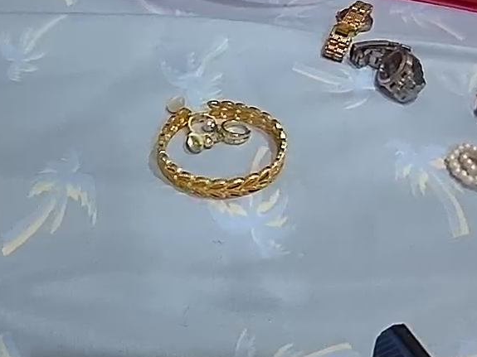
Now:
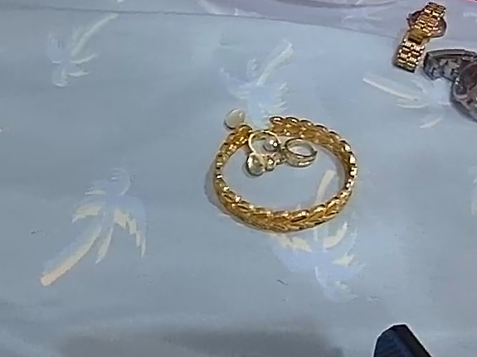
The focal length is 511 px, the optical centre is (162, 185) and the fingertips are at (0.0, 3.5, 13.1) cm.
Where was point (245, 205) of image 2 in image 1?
[186, 176]
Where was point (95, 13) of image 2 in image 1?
[46, 15]
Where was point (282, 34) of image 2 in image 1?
[219, 31]
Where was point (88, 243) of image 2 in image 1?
[43, 216]
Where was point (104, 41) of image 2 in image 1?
[54, 40]
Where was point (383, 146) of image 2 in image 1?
[312, 124]
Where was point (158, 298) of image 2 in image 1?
[108, 259]
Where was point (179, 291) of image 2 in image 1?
[127, 253]
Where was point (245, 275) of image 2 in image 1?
[187, 237]
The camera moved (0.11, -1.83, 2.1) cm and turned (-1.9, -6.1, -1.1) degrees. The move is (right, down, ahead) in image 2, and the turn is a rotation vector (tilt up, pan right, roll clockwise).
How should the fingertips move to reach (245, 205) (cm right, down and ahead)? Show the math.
In image 1: (186, 176)
Lens distortion: small
Without the rotation = (186, 176) rotated by (1.9, 6.1, 1.1) degrees = (241, 160)
Parallax in y = 160 - 205 = -45 px
Pixels from centre = 160 - 185 = -25 px
Depth = (focal length * move down - pixels from centre * move ahead) / parallax = (511 * (-1.83) - (-25) * 2.1) / (-45) = (-935.13 - (-52.5)) / (-45) = -882.63 / (-45) = 19.6 cm
Right of the camera = (x - centre x) * depth / focal length = (245 - 162) * 19.6 / 511 = 3.2 cm
Down from the camera = (y - centre y) * depth / focal length = (205 - 185) * 19.6 / 511 = 0.8 cm
Offset = (right, down, depth) - fingertips = (3.2, 0.8, 19.6) - (0.0, 3.5, 13.1) = (3.2, -2.7, 6.5) cm
Between the fingers? no
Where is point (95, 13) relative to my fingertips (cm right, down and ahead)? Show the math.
In image 1: (46, 15)
Lens distortion: too large to triangulate
Estimated depth ≈ 29.8 cm
Right of the camera ≈ -4.1 cm
Down from the camera ≈ -10.5 cm
Offset = (right, down, depth) - fingertips = (-4.1, -10.5, 29.8) - (0.0, 3.5, 13.1) = (-4.1, -14.0, 16.7) cm
Between the fingers? no
